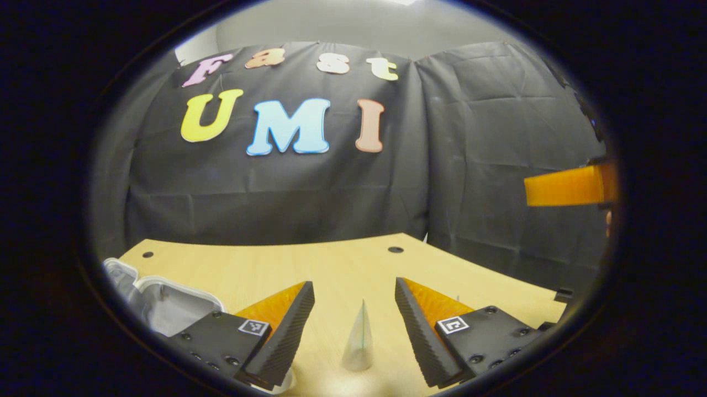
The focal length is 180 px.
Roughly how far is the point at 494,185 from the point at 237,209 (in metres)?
1.26

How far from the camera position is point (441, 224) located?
2.715ft

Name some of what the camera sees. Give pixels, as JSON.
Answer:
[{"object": "open suitcase", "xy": [166, 300]}]

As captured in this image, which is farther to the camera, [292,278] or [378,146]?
[378,146]

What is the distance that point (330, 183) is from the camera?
88.7 cm

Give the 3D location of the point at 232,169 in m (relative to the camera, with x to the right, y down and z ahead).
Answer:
(-0.593, -0.186, 0.711)

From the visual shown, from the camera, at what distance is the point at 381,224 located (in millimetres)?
919

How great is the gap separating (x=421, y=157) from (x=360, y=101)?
50.3 centimetres

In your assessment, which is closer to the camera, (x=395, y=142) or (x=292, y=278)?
(x=292, y=278)

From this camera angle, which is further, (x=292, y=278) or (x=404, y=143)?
(x=404, y=143)

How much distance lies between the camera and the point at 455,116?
2.350 ft

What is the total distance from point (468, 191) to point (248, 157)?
1083mm

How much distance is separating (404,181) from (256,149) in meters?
0.79

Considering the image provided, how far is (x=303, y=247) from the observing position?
23.32 inches

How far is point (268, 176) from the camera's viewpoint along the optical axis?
0.78 metres

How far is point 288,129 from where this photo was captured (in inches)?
31.35

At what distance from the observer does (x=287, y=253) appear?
0.53 m

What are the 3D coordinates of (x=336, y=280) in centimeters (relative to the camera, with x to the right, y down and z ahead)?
(-4.1, 21.9, 39.3)
